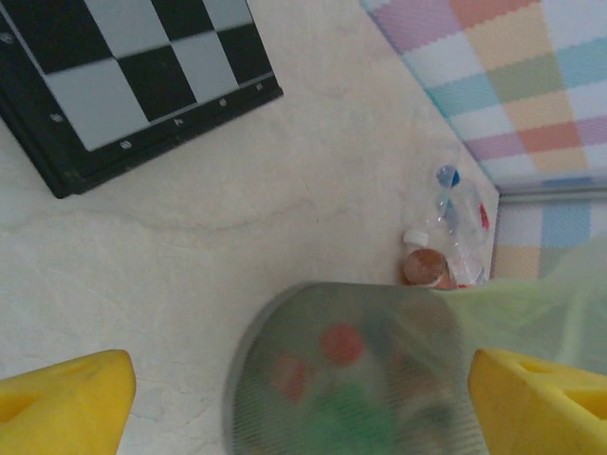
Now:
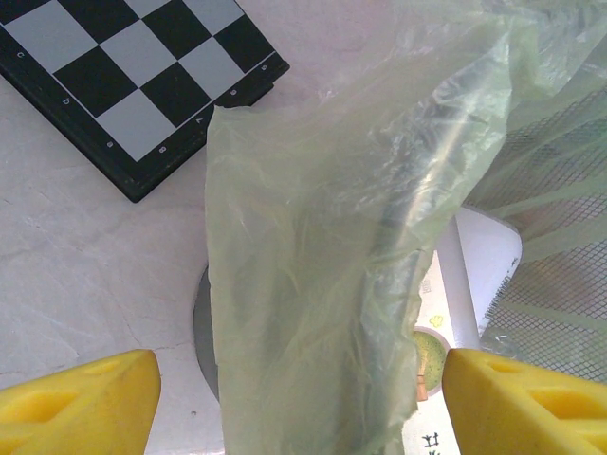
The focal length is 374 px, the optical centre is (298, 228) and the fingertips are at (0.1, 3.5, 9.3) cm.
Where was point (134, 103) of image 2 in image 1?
[103, 76]
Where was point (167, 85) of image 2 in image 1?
[151, 69]
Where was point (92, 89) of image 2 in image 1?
[50, 35]
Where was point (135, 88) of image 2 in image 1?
[109, 56]
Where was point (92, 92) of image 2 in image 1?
[49, 39]
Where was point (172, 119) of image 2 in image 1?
[146, 111]
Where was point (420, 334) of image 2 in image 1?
out of view
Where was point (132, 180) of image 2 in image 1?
[76, 174]
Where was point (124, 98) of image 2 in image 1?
[92, 63]
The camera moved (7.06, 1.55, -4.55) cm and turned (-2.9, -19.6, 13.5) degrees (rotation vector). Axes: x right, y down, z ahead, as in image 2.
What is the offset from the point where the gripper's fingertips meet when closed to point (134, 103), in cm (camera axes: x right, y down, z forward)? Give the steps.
In image 1: (103, 76)
Lens distortion: small
With the camera's turn undone = (103, 76) rotated by (2.9, 19.6, -13.5) degrees = (215, 104)
Parallax in x = 215 - 134 = 81 px
Pixels from centre = 215 - 298 = -83 px
Depth = (focal length * move right - pixels from centre * move ahead) / parallax = (374 * 7.06 - (-83) * (-4.55)) / 81 = (2640.44 - 377.65) / 81 = 2262.79 / 81 = 27.9 cm
Right of the camera: about -12.4 cm
Down from the camera: about -9.4 cm
Offset = (right, down, depth) - fingertips = (-12.4, -9.4, 27.9) - (0.1, 3.5, 9.3) = (-12.5, -12.9, 18.6) cm
Would the fingertips close on that exact spot? no
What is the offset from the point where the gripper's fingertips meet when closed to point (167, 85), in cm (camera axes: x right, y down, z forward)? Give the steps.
In image 1: (151, 69)
Lens distortion: small
With the camera's turn undone = (151, 69) rotated by (2.9, 19.6, -13.5) degrees = (251, 83)
Parallax in x = 251 - 167 = 84 px
Pixels from centre = 251 - 298 = -47 px
Depth = (focal length * move right - pixels from centre * move ahead) / parallax = (374 * 7.06 - (-47) * (-4.55)) / 84 = (2640.44 - 213.85) / 84 = 2426.59 / 84 = 28.9 cm
Right of the camera: about -10.2 cm
Down from the camera: about -11.2 cm
Offset = (right, down, depth) - fingertips = (-10.2, -11.2, 28.9) - (0.1, 3.5, 9.3) = (-10.3, -14.7, 19.6) cm
Would the fingertips close on that exact spot? no
